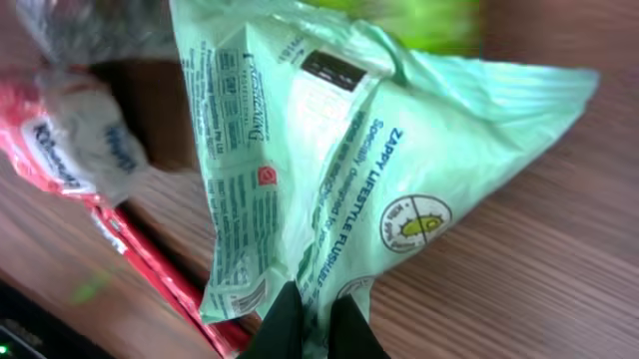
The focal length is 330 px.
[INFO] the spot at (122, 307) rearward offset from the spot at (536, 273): 0.12 meters
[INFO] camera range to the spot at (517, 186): 0.10 meters
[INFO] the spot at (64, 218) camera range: 0.21 meters
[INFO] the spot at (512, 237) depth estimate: 0.11 meters
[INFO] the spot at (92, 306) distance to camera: 0.25 meters
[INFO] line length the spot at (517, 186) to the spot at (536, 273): 0.03 meters
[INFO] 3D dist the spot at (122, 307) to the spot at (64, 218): 0.07 meters
